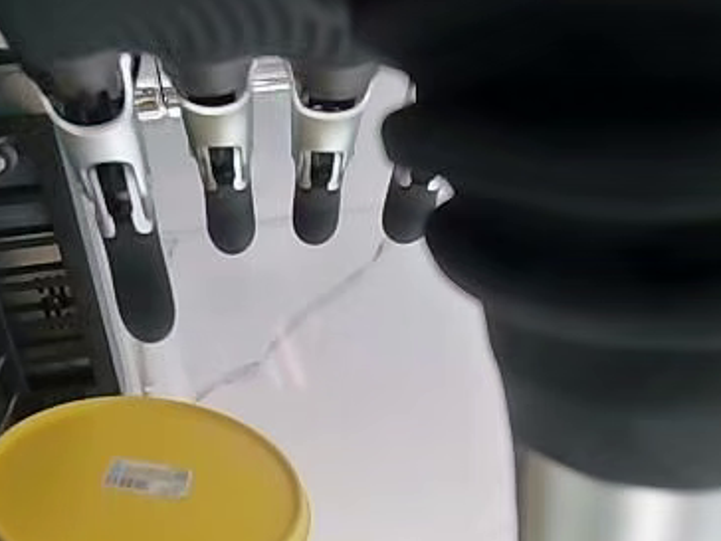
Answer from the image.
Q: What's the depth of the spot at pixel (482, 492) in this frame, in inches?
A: 33.9 inches
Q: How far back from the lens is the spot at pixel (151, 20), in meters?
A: 0.074 meters
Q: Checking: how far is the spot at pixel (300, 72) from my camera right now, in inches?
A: 5.1 inches
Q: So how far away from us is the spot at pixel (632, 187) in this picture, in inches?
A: 2.1 inches
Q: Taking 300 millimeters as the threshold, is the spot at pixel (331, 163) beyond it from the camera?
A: no
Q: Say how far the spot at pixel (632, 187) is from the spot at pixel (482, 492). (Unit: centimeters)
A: 88.4 centimeters
